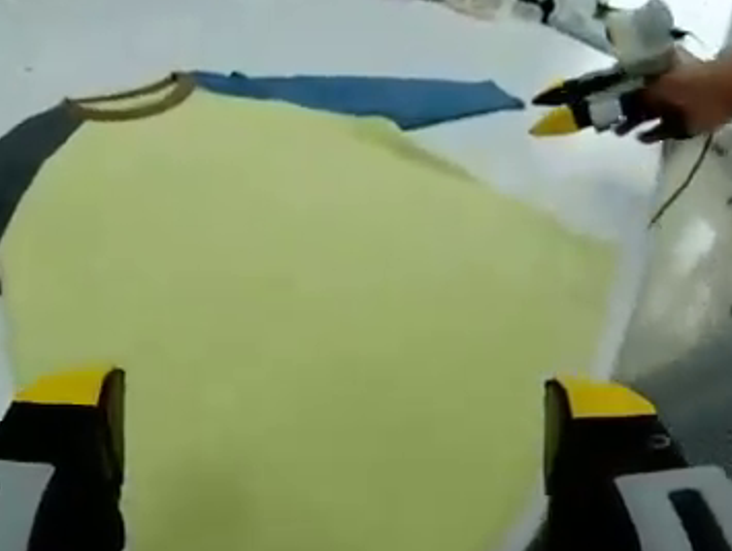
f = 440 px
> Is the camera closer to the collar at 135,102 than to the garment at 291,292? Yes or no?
no
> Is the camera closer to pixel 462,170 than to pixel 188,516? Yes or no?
no
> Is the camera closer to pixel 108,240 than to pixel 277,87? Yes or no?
yes
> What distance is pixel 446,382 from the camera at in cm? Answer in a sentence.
The camera depth at pixel 446,382 is 21.5 centimeters.
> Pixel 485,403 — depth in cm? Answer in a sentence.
From the lens, pixel 485,403 is about 21.0 centimeters away.
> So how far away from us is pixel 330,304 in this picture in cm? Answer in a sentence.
The depth of pixel 330,304 is 23.4 centimeters.
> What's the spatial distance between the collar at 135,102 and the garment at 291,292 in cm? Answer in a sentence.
As the crow flies, the collar at 135,102 to the garment at 291,292 is 25.2 centimeters.
